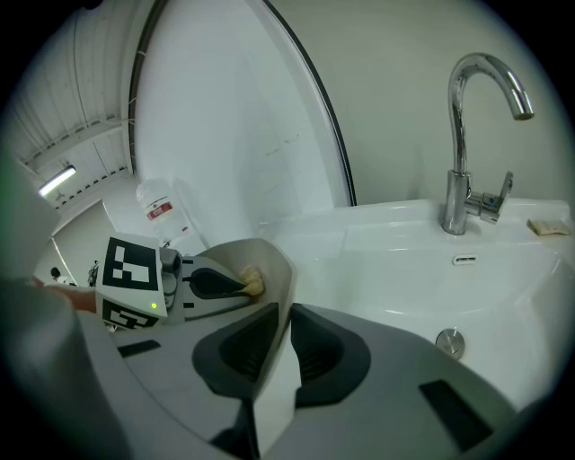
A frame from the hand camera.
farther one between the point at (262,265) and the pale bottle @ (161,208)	The pale bottle @ (161,208)
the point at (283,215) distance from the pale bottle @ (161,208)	85.8cm
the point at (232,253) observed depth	25.4cm
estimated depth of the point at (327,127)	32.9cm
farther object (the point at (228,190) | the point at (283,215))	The point at (228,190)
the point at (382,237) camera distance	24.0cm
